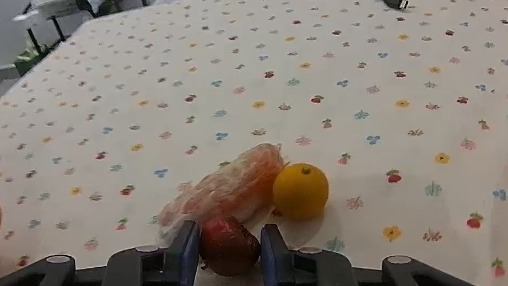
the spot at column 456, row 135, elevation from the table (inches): 0
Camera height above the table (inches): 6
